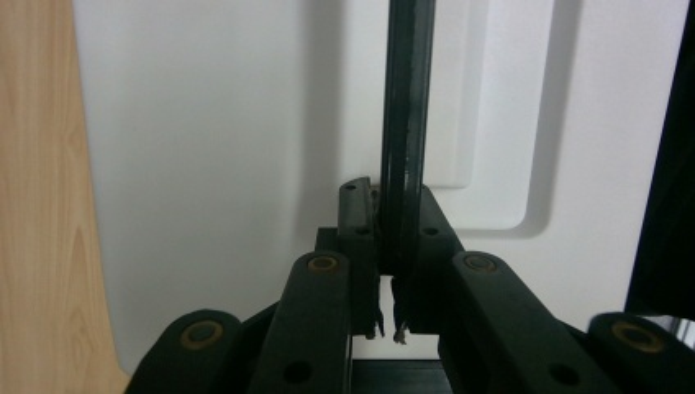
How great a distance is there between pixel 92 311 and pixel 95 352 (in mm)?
40

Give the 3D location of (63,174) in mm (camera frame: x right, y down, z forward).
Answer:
(-234, -18, 291)

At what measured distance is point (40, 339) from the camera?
31.8 cm

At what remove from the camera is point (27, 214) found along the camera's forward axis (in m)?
0.295

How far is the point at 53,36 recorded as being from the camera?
0.275 meters

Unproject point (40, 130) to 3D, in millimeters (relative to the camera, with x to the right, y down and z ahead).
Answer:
(-247, -53, 284)

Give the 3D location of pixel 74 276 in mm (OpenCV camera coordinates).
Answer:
(-239, 71, 310)

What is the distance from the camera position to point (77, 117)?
28.3cm

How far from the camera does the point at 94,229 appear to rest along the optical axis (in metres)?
0.303

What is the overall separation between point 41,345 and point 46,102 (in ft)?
0.710

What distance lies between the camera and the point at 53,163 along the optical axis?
11.34 inches

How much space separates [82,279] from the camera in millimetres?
310

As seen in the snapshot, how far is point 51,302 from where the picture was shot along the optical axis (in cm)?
31.3

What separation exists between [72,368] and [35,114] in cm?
22.8

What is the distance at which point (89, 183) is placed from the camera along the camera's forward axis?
0.967ft
